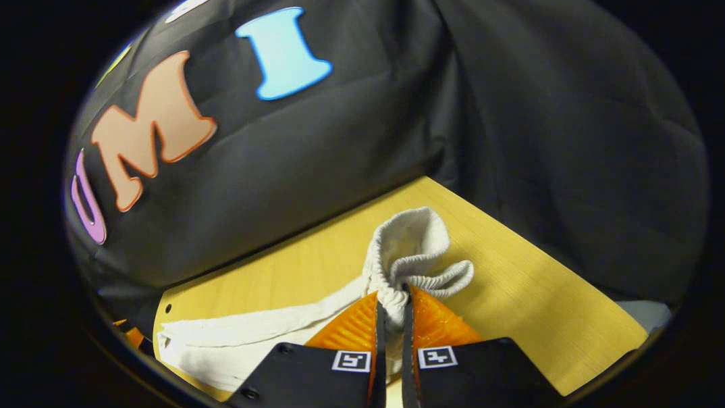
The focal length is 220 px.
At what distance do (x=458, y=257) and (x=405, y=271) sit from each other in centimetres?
10.2

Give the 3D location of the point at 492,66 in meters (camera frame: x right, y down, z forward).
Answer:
(0.288, -0.366, 0.335)

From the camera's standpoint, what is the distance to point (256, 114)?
14.41 inches

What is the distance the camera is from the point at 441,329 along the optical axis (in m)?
0.07

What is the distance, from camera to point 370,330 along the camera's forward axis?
0.08 meters

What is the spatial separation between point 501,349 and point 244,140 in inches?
18.10

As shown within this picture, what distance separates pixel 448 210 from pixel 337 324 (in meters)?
0.25

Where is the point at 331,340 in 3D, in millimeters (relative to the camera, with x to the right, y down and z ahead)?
(-15, 62, 71)

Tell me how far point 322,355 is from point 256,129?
0.42 m

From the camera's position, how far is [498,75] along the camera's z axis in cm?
33.6

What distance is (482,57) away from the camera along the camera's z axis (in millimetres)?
342

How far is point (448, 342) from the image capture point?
6.2 cm

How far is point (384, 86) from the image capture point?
0.39 m

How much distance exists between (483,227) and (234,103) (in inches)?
21.06

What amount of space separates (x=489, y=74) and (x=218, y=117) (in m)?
0.63

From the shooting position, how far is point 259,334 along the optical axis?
16.0cm

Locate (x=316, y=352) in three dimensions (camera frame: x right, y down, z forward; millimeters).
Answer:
(-17, 56, 55)

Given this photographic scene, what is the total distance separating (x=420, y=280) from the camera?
0.13 metres
